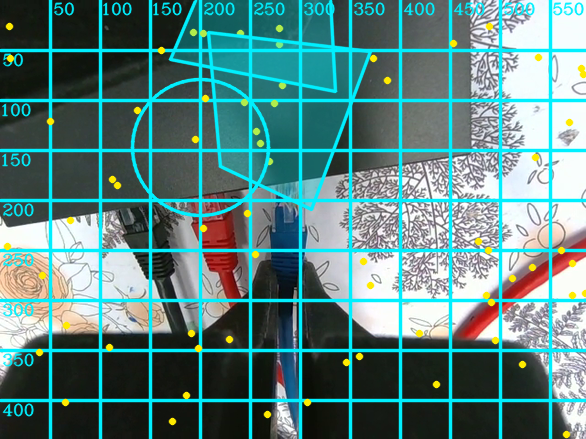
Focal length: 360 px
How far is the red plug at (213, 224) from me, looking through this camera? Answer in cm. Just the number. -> 13.3
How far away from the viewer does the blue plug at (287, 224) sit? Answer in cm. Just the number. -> 12.7
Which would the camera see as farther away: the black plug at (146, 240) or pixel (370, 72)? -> black plug at (146, 240)
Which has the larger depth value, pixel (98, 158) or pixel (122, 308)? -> pixel (122, 308)
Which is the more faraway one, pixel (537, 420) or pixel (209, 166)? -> pixel (209, 166)
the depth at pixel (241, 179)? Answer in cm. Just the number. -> 11.1
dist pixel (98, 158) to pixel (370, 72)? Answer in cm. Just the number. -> 8.5
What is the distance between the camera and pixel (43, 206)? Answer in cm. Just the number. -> 11.9
